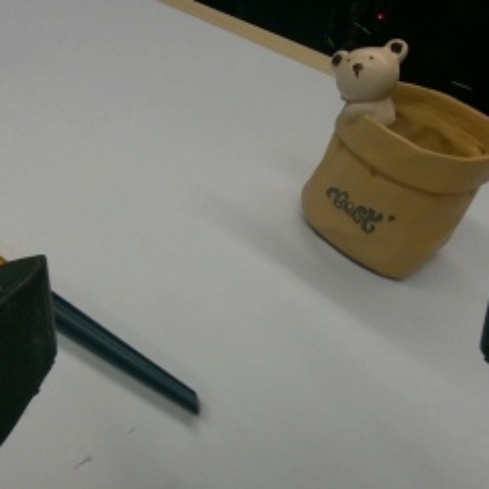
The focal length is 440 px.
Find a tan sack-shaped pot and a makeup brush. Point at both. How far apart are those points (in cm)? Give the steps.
Tan sack-shaped pot: pixel (398, 184), depth ≈ 20.1 cm
Makeup brush: pixel (109, 343), depth ≈ 17.8 cm
Difference in the image plane ≈ 14.2 cm
Depth difference = 20.1 - 17.8 = 2.3 cm
Distance = sqrt(difference in the image plane^2 + depth difference^2) = sqrt(14.2^2 + 2.3^2) = 14.4 cm
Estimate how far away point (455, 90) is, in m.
1.839
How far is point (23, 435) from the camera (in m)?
0.158
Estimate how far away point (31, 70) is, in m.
0.377
